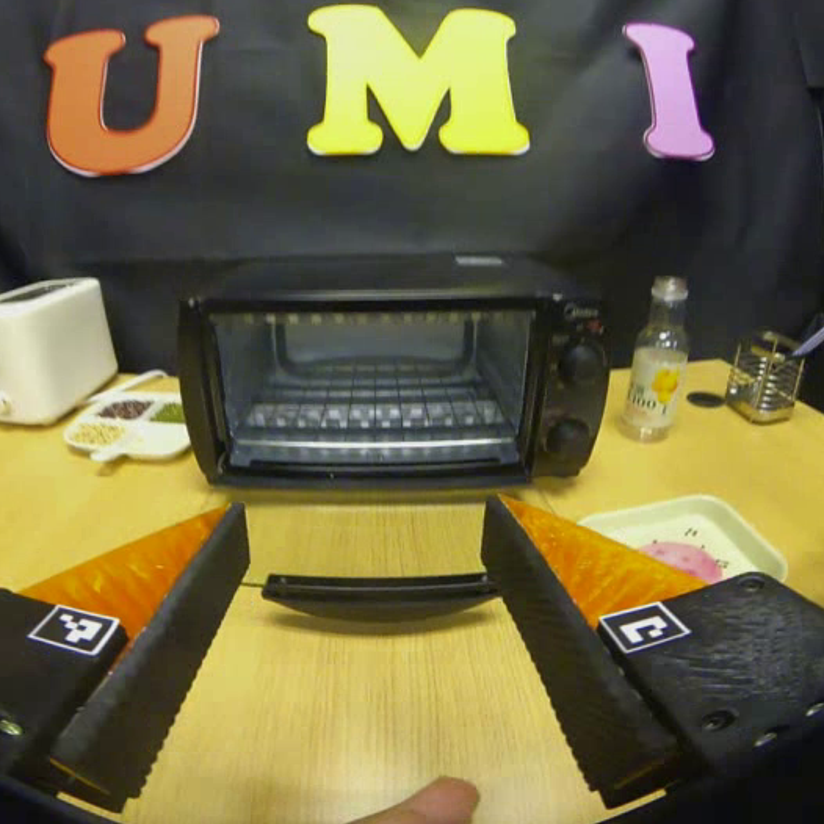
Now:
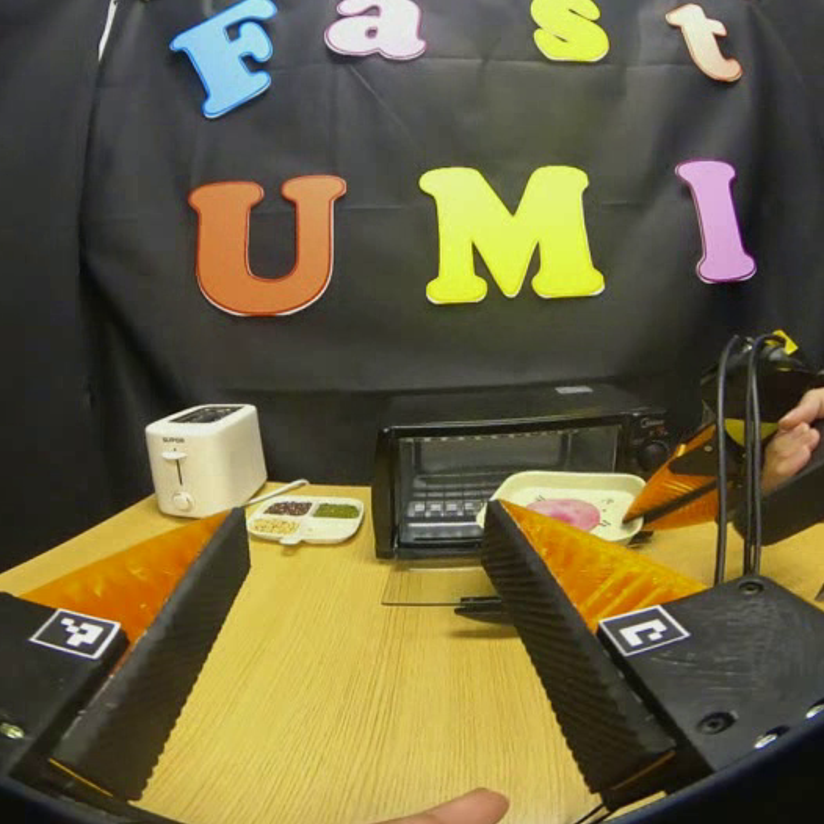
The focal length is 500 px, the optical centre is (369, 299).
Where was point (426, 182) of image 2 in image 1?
[316, 20]
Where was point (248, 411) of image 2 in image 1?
[86, 286]
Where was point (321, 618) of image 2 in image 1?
hidden
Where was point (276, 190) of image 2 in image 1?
[139, 35]
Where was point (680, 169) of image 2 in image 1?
[630, 30]
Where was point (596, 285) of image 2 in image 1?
[518, 143]
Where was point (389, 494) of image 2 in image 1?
[204, 386]
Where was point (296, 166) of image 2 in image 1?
[166, 11]
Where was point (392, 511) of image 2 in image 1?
[212, 411]
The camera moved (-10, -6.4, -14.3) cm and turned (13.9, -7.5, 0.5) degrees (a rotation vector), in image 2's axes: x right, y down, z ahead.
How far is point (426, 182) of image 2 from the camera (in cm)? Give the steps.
In image 1: (316, 20)
Lens distortion: too large to triangulate
Depth by eye ≈ 90.0 cm
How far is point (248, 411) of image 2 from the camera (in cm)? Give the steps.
In image 1: (86, 286)
Lens distortion: too large to triangulate
Depth by eye ≈ 75.6 cm
